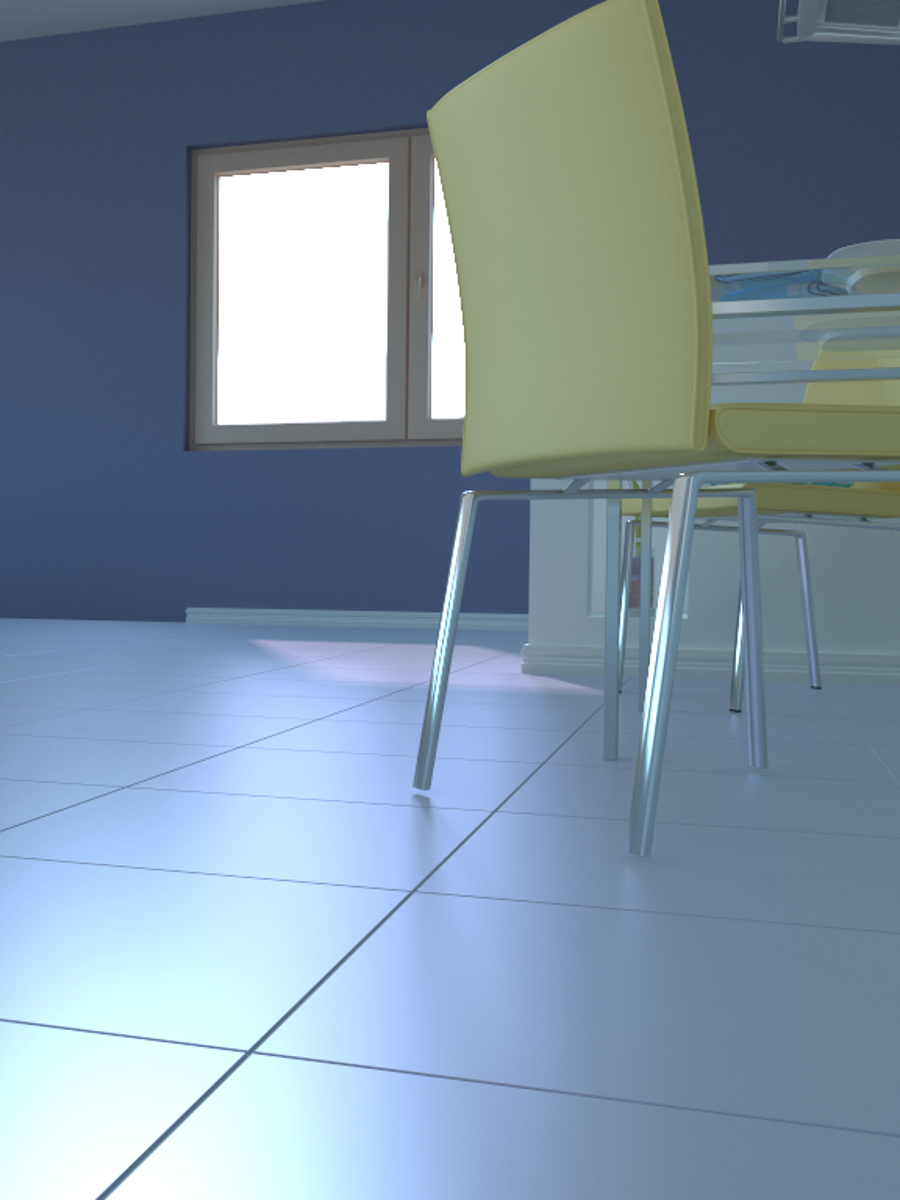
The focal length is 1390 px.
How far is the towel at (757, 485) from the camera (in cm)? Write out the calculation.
Edges: (716, 486), (851, 486)
True span ≈ 24.6 cm
Span in the image = 851 − 716 = 135 px
Distance from the camera = focal length × true span / span in the image = 1390 × 24.6 / 135 = 253.3 cm
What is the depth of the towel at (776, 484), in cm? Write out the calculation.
Edges: (712, 485), (856, 485)
True span ≈ 26.0 cm
Span in the image = 856 − 712 = 144 px
Distance from the camera = focal length × true span / span in the image = 1390 × 26.0 / 144 = 251.0 cm
